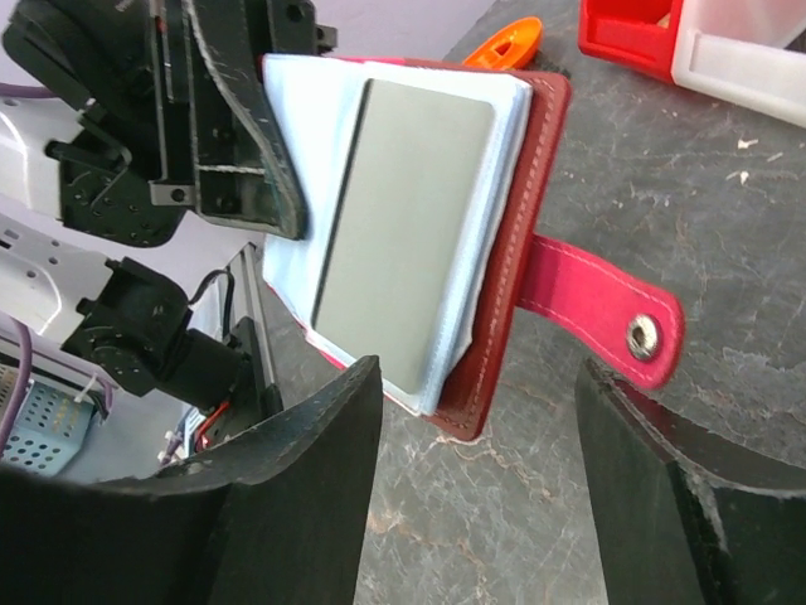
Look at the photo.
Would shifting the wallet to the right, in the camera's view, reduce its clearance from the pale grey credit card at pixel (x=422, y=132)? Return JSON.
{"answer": "no"}
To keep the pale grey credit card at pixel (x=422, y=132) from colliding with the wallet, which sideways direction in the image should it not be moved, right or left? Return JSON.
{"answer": "right"}
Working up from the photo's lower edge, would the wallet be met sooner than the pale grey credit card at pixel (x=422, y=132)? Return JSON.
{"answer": "yes"}
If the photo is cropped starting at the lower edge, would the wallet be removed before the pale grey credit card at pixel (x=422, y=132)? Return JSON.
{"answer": "yes"}
